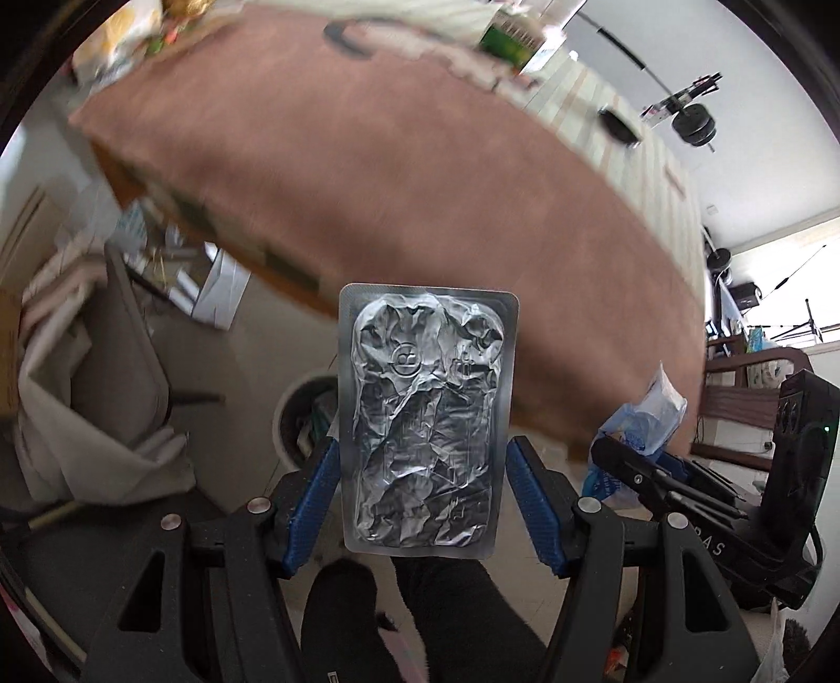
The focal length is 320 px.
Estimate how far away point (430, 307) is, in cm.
11.3
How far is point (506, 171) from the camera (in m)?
0.259
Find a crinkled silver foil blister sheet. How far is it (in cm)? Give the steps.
Pixel: (427, 356)
Edge pixels: (353, 420), (493, 420)
Size in pixels = 493 − 353 = 140 px
Actual size ≈ 5.0 cm
Distance = focal length × actual size / size in pixels = 320 × 5.0 / 140 = 11.4 cm
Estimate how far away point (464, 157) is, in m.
0.245
